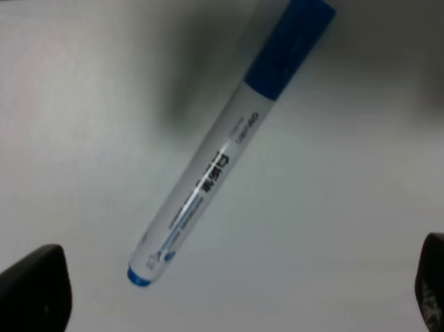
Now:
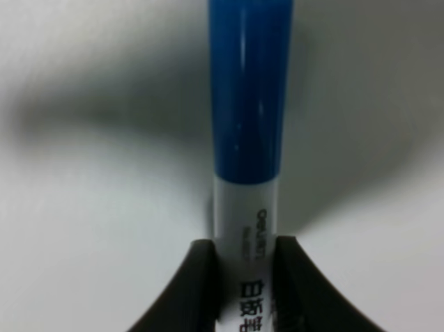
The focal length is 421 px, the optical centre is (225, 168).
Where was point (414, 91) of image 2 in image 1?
[359, 78]
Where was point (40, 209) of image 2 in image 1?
[97, 132]
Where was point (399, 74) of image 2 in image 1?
[349, 64]
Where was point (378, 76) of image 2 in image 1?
[335, 64]
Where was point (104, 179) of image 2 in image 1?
[145, 115]
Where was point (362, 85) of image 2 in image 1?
[324, 69]
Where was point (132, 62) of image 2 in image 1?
[177, 34]
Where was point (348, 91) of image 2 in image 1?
[315, 72]
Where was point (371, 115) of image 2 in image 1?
[329, 91]
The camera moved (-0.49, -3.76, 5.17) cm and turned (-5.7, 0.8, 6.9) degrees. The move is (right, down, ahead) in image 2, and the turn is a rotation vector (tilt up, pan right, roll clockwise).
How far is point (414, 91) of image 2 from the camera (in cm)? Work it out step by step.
Same point in image 1: (359, 78)
Lens distortion: small
Corrected for the turn = (359, 78) rotated by (5.7, -0.8, -6.9) degrees = (342, 18)
Shift in y = 18 − 91 = -73 px
Pixels from centre = 18 − 168 = -150 px
Depth = (focal length × move down − pixels from centre × move ahead) ÷ shift = (421 × (-3.76) − (-150) × 5.17) ÷ (-73) = (-1582.96 − (-775.5)) ÷ (-73) = -807.46 ÷ (-73) = 11.1 cm
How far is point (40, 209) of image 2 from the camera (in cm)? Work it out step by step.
Same point in image 1: (97, 132)
Lens distortion: small
Corrected for the turn = (97, 132) rotated by (5.7, -0.8, -6.9) degrees = (83, 106)
Shift in y = 106 − 209 = -103 px
Pixels from centre = 106 − 168 = -62 px
Depth = (focal length × move down − pixels from centre × move ahead) ÷ shift = (421 × (-3.76) − (-62) × 5.17) ÷ (-103) = (-1582.96 − (-320.54)) ÷ (-103) = -1262.42 ÷ (-103) = 12.3 cm
